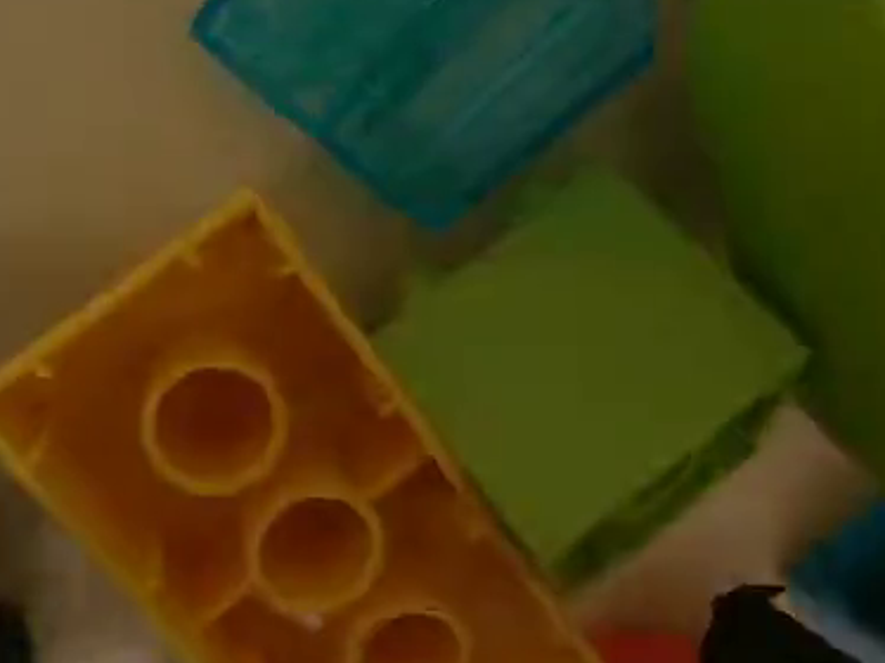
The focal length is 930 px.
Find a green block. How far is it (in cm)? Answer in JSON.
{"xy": [599, 368], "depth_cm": 9.2}
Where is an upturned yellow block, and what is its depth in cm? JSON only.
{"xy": [268, 555], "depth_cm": 9.2}
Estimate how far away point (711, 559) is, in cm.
12.9
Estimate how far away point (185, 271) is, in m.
0.085
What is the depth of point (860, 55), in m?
0.069
